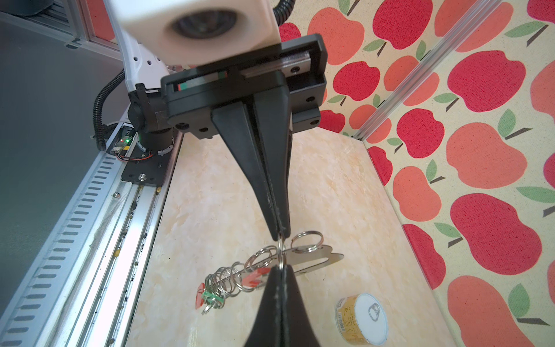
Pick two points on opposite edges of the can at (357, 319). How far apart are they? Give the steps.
Physical size ≈ 9.4 cm
Endpoints: (336, 319), (386, 319)
Size in the image = 386 - 336 = 50 px
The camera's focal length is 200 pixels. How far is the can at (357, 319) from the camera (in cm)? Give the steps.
Depth = focal length · physical size / size in the image = 200 · 9.4 / 50 = 37.6 cm
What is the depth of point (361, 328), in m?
0.344
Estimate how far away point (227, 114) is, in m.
0.111
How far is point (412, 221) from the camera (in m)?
0.665
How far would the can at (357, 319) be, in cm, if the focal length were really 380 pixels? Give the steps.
Depth = focal length · physical size / size in the image = 380 · 9.4 / 50 = 71.4 cm
